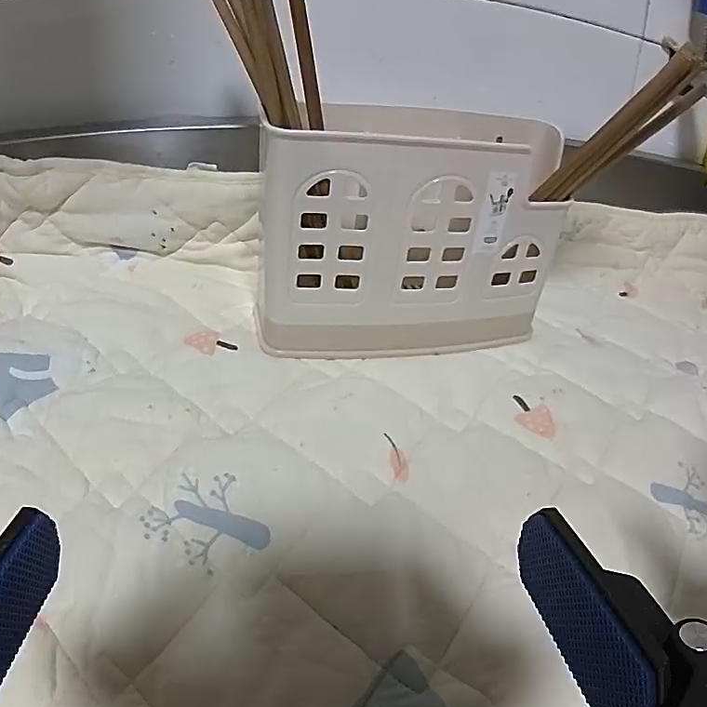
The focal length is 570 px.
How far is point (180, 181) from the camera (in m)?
0.374
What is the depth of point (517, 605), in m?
0.221
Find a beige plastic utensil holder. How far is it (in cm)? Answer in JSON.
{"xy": [404, 231], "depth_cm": 31.0}
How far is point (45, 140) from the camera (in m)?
0.364
